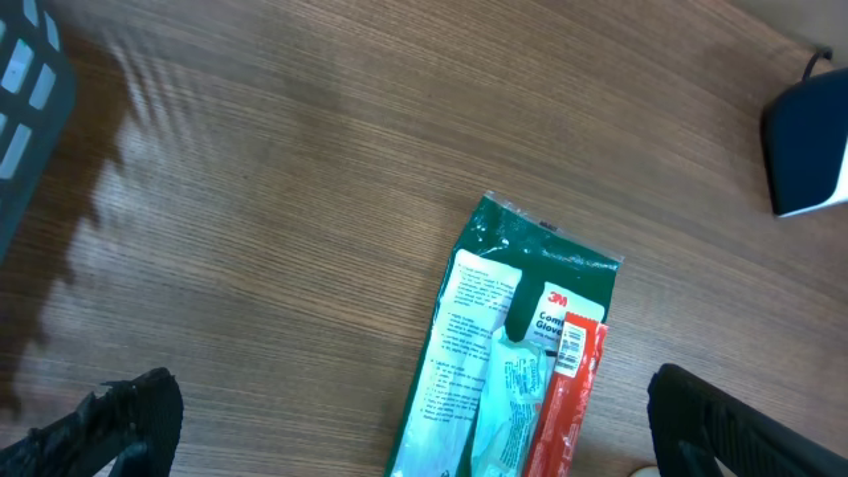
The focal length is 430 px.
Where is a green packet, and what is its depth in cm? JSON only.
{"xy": [525, 276], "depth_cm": 31.3}
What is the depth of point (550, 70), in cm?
34.6
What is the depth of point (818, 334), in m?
0.412
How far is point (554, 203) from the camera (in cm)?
34.0
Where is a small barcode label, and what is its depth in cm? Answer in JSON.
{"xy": [573, 342], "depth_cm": 27.9}
